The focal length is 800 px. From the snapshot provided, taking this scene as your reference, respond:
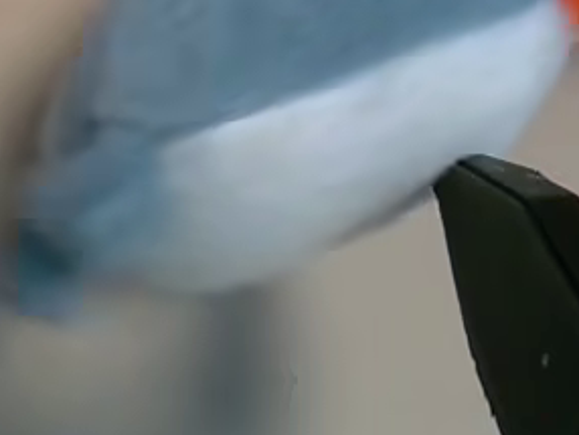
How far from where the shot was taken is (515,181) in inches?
4.47

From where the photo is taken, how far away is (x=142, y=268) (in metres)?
0.12

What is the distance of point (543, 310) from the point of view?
9.8 cm

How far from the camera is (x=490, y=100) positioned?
0.402 ft

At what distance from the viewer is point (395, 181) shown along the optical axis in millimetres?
123

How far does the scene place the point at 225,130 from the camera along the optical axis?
107 millimetres

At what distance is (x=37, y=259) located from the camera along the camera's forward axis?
16.9cm

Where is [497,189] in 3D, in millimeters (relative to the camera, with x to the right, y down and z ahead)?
(27, -4, 111)

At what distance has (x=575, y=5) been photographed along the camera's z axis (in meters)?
0.18

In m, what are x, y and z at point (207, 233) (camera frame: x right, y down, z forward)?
(-0.012, 0.002, 0.116)

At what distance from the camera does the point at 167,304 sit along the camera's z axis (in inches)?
7.02

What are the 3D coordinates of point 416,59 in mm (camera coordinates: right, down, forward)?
(17, -22, 112)
